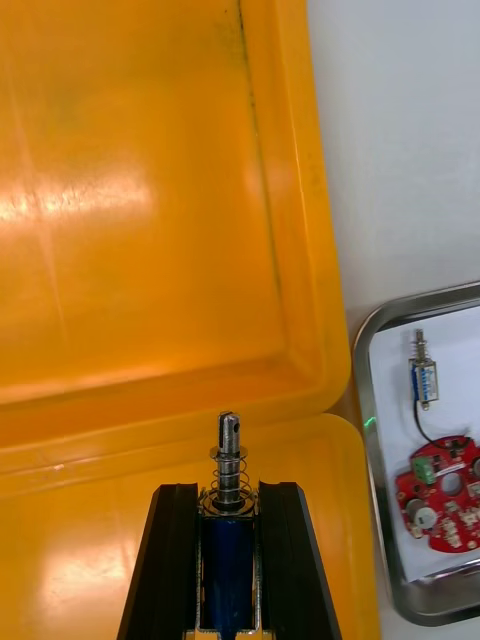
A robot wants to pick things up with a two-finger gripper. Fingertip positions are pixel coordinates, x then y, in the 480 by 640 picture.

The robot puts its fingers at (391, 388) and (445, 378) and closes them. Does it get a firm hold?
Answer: Yes

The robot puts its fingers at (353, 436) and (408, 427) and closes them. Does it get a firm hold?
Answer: No

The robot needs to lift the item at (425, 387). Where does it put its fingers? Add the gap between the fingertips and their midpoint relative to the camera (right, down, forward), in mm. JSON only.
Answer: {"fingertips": [[395, 380], [441, 373]], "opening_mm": 36, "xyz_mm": [141, 50, 293]}

